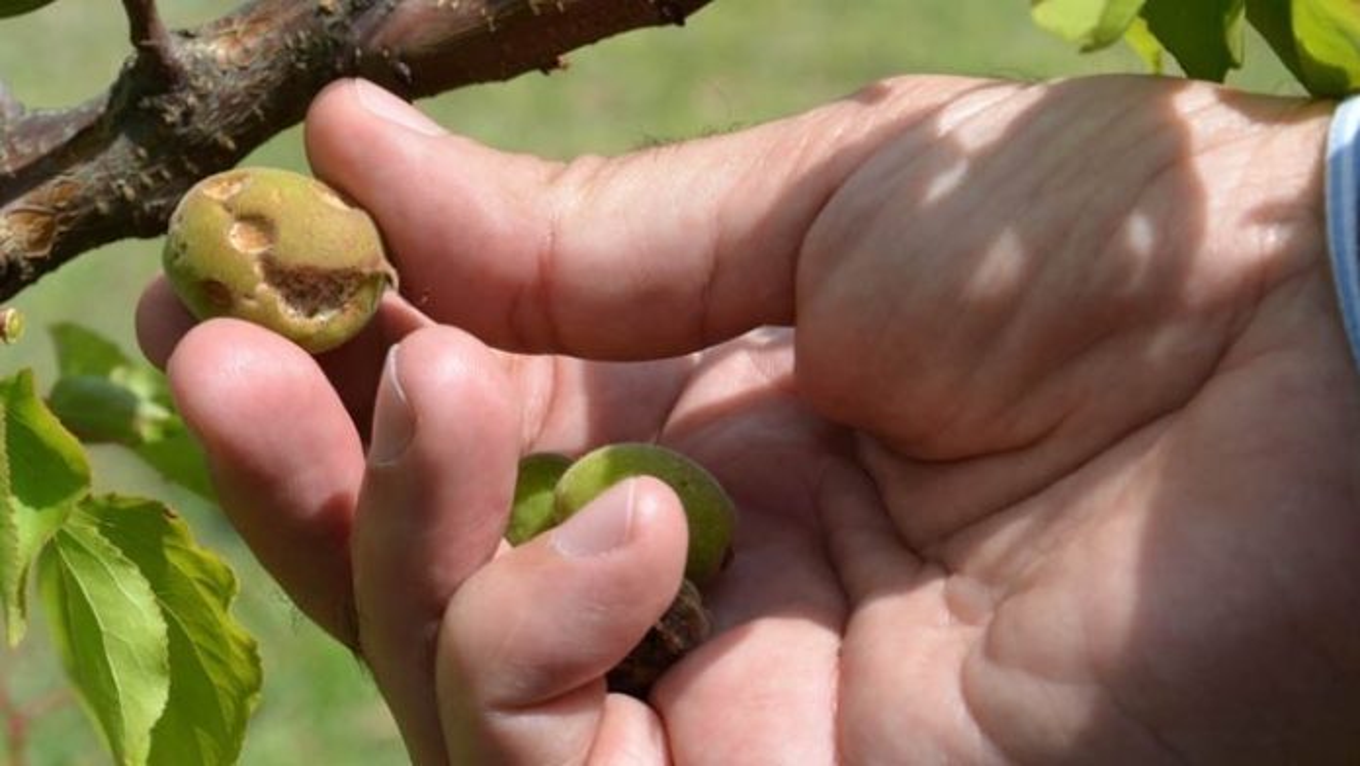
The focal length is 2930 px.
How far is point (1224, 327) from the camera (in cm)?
31.6
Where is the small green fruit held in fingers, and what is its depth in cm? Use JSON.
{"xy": [276, 256], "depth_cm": 32.6}
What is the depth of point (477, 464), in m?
0.32
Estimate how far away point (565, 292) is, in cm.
35.5
